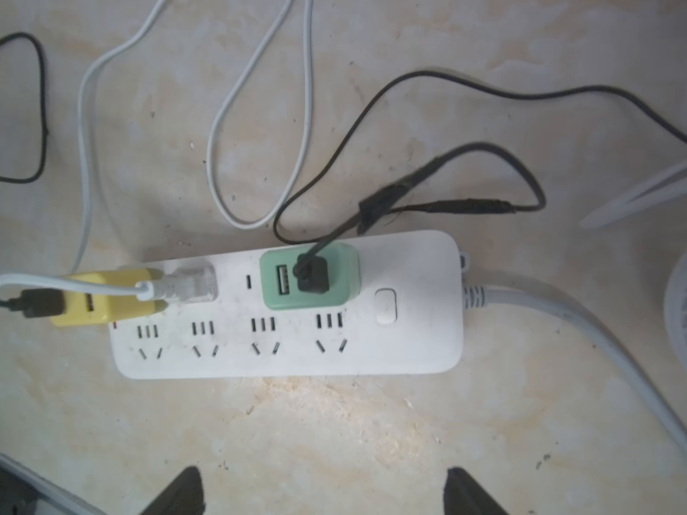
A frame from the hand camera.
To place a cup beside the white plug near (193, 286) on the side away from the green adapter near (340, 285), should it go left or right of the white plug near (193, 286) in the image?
left
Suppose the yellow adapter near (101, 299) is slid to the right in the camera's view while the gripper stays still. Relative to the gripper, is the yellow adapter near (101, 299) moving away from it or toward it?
toward it
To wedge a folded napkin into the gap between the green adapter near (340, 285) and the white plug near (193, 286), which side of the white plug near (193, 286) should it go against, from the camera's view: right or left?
right
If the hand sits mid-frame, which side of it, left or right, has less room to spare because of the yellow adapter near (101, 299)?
left
